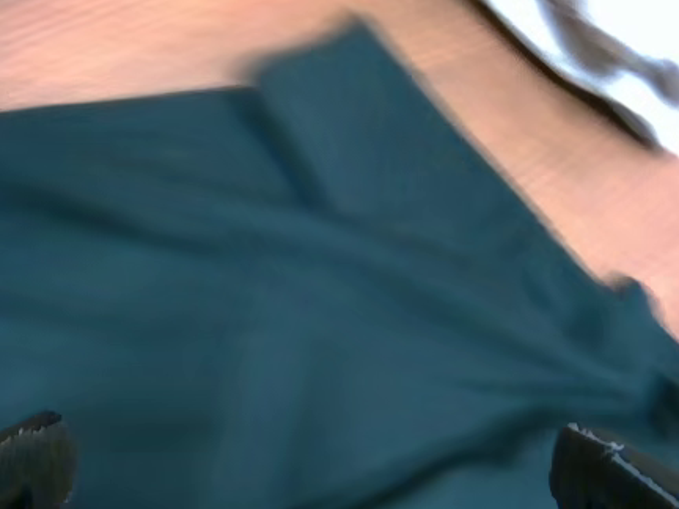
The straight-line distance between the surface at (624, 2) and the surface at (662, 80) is 6.3 cm.
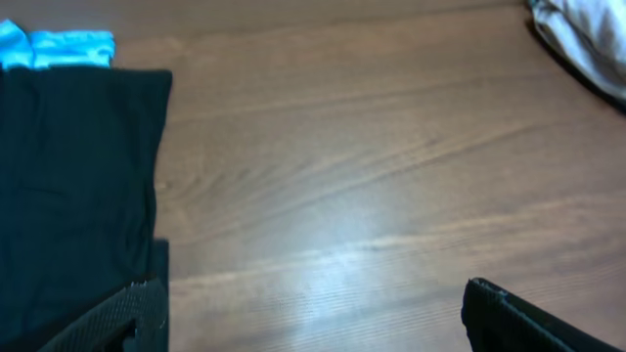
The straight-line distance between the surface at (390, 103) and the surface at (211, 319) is 36.9 cm.
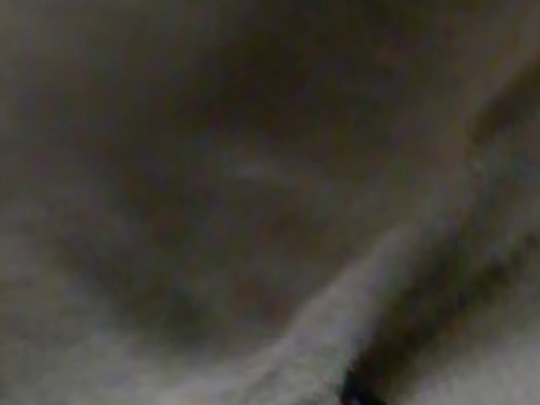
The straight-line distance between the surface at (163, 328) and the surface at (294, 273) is 1.8 cm.
